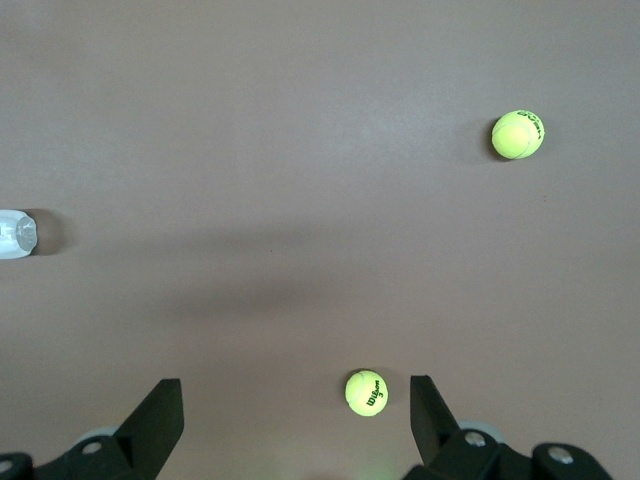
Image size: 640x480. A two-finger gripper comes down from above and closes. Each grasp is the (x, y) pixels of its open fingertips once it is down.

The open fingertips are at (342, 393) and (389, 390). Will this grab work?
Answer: Yes

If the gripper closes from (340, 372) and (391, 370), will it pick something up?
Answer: No

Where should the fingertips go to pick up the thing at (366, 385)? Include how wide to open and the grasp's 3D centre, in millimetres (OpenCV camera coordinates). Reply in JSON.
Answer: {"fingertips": [[339, 394], [392, 387]], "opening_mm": 87, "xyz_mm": [71, 243, 628]}

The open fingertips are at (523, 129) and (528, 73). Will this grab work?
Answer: No

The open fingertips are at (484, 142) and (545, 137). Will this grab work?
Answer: Yes

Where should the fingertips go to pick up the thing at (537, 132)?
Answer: [[512, 104], [518, 165]]

